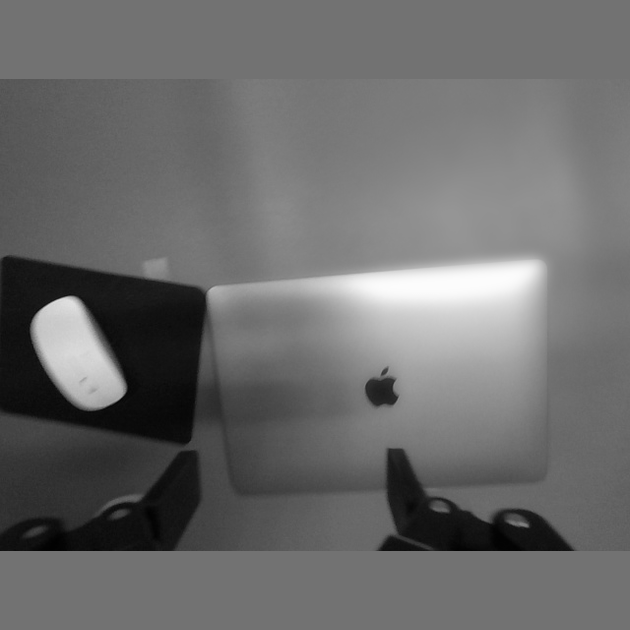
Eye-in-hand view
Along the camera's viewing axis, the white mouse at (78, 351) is 35 cm out.
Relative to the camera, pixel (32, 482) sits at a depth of 40 cm.
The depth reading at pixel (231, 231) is 35 cm.
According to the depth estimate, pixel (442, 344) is 35 cm from the camera.
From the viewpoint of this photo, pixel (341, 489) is 37 cm away.
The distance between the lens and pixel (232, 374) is 36 cm.
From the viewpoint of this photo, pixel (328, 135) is 33 cm away.
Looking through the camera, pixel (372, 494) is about 38 cm away.
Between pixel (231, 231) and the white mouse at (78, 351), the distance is 18 cm.
